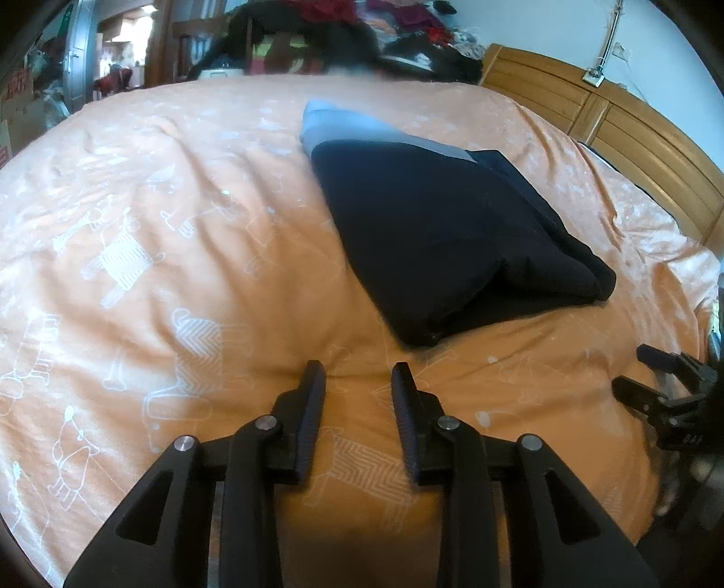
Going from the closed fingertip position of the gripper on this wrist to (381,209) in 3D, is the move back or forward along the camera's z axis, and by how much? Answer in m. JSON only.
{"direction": "forward", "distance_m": 0.052}

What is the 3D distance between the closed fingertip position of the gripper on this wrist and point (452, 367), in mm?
47

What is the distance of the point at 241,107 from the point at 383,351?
499 mm

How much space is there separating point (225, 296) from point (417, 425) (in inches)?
3.98

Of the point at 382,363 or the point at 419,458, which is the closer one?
the point at 419,458

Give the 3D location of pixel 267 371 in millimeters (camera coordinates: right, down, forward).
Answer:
(-39, 29, 112)

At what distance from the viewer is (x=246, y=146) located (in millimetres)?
267

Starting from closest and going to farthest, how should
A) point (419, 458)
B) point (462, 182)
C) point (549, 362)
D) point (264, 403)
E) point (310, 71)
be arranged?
point (419, 458), point (264, 403), point (549, 362), point (462, 182), point (310, 71)

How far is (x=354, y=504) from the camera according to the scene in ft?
0.271

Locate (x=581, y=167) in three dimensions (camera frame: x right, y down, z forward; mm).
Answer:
(631, -385, 538)

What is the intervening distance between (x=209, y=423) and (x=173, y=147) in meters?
0.292

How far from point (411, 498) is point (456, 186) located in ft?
0.758

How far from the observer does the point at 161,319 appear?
103 mm

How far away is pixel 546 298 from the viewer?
17.3 centimetres

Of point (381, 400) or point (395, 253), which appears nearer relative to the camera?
point (381, 400)

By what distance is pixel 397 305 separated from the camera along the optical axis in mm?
139

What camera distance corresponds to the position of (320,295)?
5.61 inches

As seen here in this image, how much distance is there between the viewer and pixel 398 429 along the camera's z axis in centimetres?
10.4

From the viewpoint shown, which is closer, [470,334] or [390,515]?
[390,515]

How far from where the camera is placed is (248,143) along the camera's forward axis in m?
0.275

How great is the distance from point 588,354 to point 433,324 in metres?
0.144

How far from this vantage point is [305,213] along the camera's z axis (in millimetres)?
184

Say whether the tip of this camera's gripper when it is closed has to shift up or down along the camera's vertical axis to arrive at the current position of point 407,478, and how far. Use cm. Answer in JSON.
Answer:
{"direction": "down", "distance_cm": 3.3}

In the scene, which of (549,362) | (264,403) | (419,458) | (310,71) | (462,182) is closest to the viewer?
(419,458)

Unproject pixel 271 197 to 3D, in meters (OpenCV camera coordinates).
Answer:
(-0.063, -0.076, 0.187)

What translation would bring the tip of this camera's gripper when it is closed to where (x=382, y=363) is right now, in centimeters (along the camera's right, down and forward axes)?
(1.1, -0.6, 0.0)

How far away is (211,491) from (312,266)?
12.1 cm
